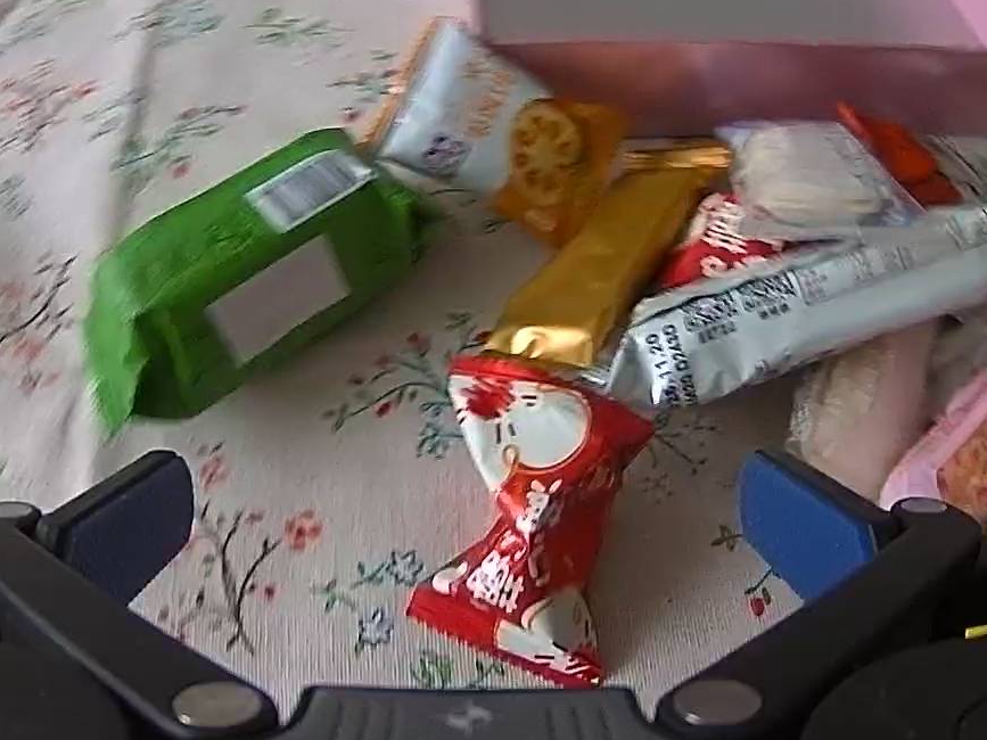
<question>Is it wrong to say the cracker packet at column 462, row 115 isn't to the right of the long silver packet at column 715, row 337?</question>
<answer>no</answer>
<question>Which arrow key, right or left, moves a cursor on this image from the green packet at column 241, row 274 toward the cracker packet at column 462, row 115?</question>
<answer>right</answer>
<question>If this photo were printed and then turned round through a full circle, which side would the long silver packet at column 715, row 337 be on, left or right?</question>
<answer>right</answer>
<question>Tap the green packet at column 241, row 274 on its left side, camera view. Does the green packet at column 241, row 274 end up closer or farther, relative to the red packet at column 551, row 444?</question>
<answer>closer</answer>
